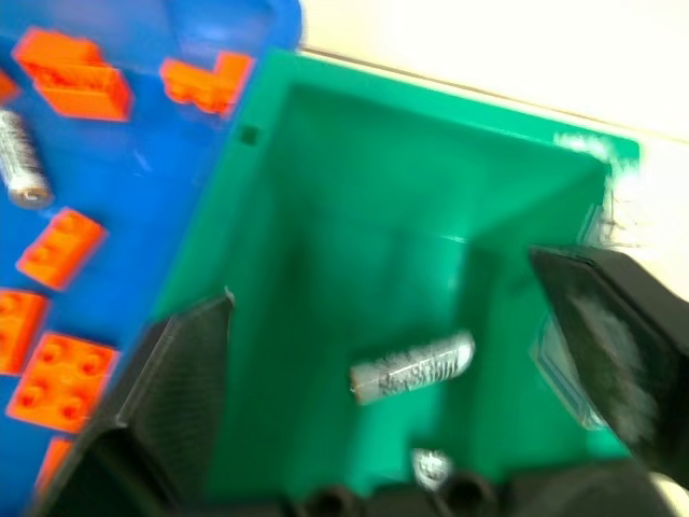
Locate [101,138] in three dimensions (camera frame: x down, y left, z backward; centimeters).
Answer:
(-5.5, 10.8, -19.1)

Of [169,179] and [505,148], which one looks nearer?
[505,148]

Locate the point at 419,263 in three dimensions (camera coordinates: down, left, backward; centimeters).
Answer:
(0.2, -3.5, -18.6)

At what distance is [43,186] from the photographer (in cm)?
17.6

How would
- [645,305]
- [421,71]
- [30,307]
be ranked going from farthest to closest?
1. [421,71]
2. [30,307]
3. [645,305]

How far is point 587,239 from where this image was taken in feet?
0.409

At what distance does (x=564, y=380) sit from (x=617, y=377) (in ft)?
0.154

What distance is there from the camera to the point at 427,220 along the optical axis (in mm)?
179

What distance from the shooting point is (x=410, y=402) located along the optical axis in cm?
17.0

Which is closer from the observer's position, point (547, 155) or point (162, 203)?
point (547, 155)

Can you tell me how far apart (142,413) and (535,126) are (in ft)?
0.420

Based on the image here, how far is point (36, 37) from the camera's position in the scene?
0.630ft

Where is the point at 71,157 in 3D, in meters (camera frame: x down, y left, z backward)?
(-0.045, 0.118, -0.186)

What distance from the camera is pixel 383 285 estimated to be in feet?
0.597

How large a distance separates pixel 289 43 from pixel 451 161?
0.240ft

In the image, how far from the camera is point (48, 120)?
0.621 ft

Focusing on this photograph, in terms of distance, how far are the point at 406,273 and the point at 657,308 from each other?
4.81 inches

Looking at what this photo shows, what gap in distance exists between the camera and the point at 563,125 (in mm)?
129

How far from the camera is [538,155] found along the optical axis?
131 mm

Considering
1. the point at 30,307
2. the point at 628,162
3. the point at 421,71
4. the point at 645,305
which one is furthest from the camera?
the point at 421,71

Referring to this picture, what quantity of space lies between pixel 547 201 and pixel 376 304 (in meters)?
0.076

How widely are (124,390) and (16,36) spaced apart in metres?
0.223

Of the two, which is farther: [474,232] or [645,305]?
[474,232]
